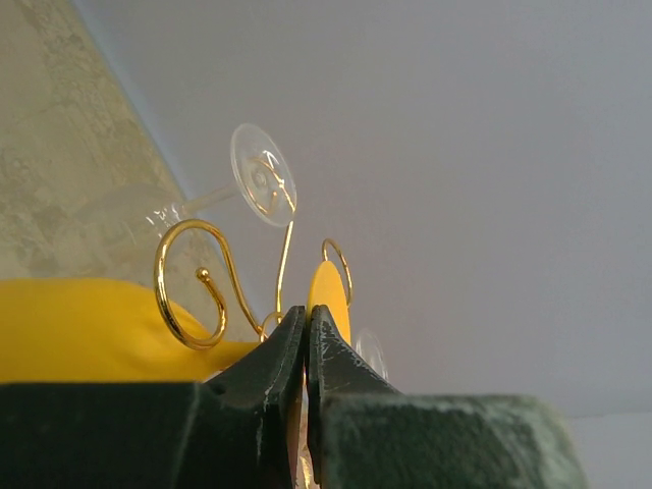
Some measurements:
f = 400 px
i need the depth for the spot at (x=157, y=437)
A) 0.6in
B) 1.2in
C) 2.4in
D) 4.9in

B)

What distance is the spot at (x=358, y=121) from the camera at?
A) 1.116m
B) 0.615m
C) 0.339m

B)

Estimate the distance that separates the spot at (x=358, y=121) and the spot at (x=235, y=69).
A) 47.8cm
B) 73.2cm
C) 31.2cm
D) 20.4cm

D)

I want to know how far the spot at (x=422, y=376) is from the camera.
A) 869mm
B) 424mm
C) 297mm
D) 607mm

A)

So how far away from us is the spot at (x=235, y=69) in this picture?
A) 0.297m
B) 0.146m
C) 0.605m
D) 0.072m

C)

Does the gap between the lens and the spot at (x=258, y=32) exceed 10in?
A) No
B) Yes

B)

